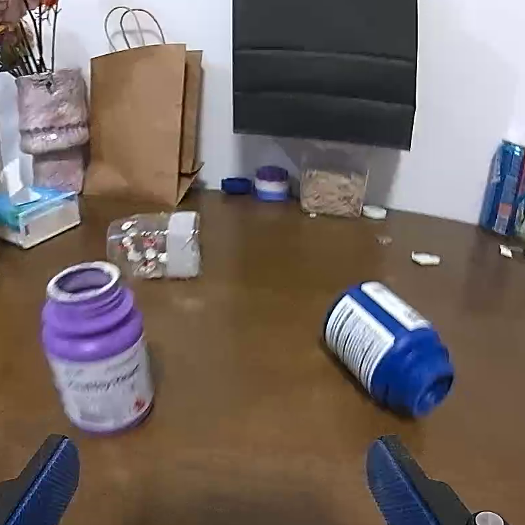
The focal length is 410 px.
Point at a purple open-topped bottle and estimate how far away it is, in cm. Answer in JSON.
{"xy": [97, 347], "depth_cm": 21.7}
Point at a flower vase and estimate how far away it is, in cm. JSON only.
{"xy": [52, 128], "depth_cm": 59.7}
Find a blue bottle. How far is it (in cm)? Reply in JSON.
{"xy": [387, 351], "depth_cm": 24.6}
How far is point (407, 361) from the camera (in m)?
0.24
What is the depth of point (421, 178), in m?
0.61
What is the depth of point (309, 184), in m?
0.58
